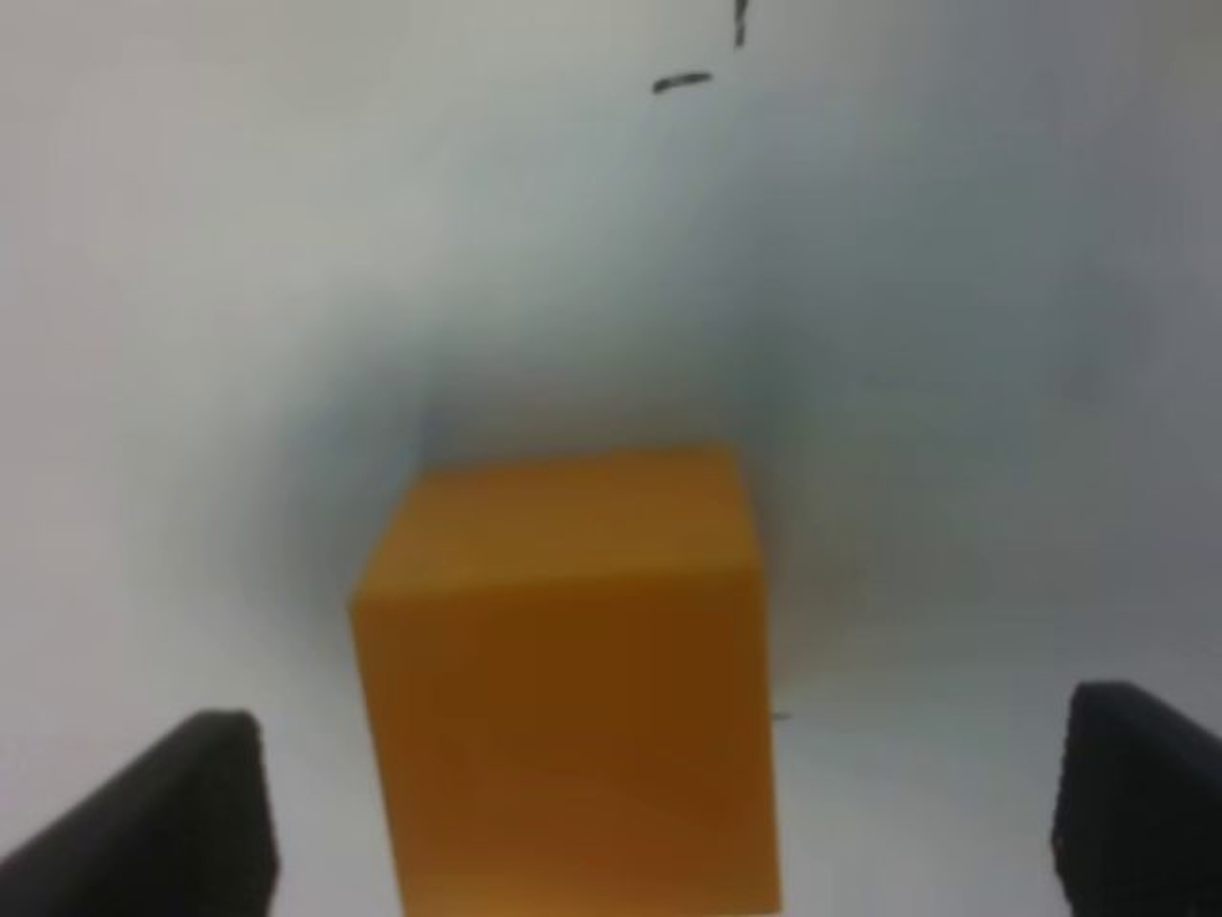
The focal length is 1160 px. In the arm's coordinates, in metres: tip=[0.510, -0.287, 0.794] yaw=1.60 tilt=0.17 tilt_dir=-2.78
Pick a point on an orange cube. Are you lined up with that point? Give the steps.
Orange cube: at (575, 669)
Spot straight below the gripper: (638, 749)
Gap right in the picture ≈ -0.007 m
Gap up in the picture ≈ 0.009 m
Picture right, in the arm's axes = (cos(yaw), sin(yaw)) = (cos(1.60), sin(1.60)) = (-0.029, 1.000)
Picture up, in the arm's axes = (-sin(yaw), cos(yaw)) = (-1.000, -0.029)
Move = gap right × picture right + gap up × picture up = -0.007 × (-0.029, 1.000) + 0.009 × (-1.000, -0.029) = (-0.009, -0.007) m
Target = tip + move = (0.510, -0.287) + (-0.009, -0.007) = (0.501, -0.294) m
Distance to move = √((-0.009)² + (-0.007)²) = 0.011 m
Lined up (within 0.02 m)? 0.011 < 0.02, so yes
